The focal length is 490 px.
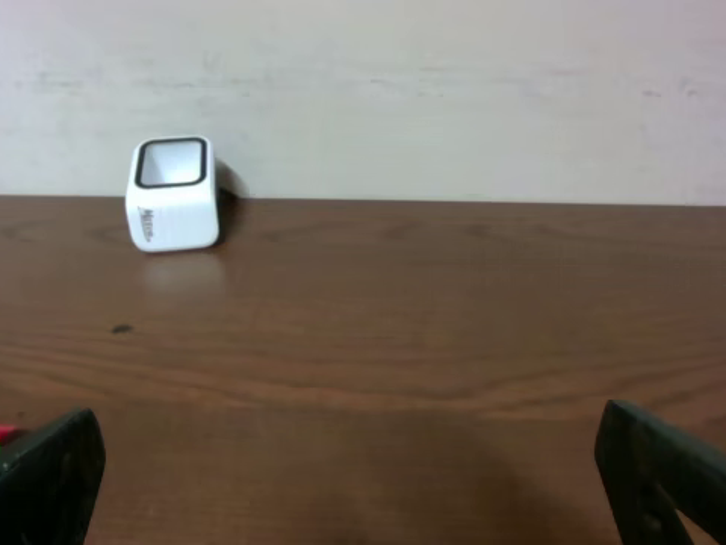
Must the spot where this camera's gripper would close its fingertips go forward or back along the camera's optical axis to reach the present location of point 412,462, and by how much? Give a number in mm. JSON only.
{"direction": "forward", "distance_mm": 192}

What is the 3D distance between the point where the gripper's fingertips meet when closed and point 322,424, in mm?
224

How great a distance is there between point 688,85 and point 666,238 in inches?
6.45

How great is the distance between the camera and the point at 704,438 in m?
0.30

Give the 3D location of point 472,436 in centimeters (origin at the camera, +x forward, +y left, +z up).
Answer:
(30.3, -6.7, -10.1)

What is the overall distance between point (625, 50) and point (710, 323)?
0.29 metres

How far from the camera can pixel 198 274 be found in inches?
18.20

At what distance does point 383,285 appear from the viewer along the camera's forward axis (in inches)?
17.64

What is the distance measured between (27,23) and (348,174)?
398 mm

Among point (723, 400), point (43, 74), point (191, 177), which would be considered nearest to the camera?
point (723, 400)

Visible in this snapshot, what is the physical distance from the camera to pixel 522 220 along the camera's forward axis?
22.27 inches

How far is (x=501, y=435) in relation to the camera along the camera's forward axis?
0.997 feet

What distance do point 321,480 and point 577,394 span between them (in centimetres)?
18.1

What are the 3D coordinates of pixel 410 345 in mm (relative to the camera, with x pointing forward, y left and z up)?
(376, -36, -56)

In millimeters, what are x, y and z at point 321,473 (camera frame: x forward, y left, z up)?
(279, 24, -114)

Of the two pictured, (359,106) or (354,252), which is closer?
(354,252)

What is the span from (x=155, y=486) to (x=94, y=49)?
497 mm

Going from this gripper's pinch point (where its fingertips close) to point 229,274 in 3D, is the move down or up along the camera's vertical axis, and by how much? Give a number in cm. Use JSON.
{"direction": "up", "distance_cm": 3.2}

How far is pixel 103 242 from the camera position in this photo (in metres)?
0.52

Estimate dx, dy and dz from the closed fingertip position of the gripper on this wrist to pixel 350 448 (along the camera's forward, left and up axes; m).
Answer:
(0.199, 0.004, -0.071)

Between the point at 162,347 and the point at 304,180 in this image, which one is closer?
the point at 162,347

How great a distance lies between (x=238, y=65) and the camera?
1.776 ft

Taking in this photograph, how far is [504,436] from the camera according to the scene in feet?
0.99

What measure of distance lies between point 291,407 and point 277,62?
0.39 meters

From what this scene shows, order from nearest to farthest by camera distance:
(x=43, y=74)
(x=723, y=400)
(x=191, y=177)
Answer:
(x=723, y=400)
(x=191, y=177)
(x=43, y=74)

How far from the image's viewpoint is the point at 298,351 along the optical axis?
0.37 metres

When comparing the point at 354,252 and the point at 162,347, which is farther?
the point at 354,252
